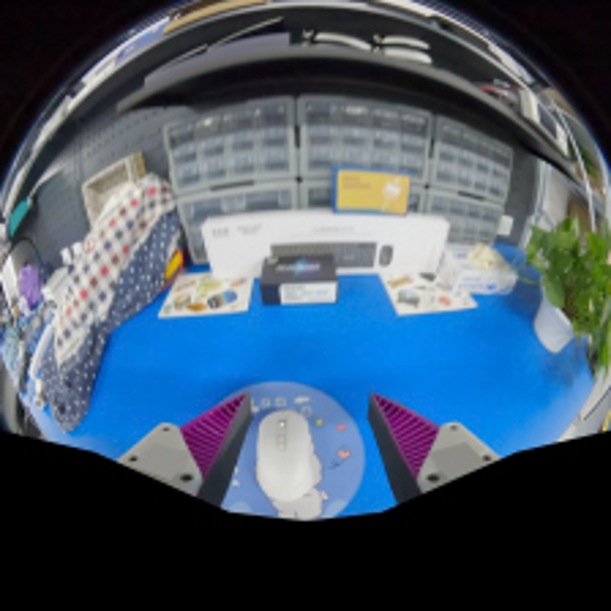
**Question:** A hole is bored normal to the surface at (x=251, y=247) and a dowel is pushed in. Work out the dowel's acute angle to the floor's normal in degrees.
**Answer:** around 87°

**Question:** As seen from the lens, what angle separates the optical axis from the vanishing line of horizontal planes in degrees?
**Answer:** around 43°

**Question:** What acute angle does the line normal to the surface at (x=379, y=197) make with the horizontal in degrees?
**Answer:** around 1°

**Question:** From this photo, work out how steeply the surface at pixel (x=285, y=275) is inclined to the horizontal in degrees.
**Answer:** around 2°

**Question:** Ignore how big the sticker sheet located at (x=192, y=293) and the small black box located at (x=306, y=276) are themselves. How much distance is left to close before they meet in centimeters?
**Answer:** around 4 cm

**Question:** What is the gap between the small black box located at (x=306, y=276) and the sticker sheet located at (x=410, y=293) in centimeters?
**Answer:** around 11 cm

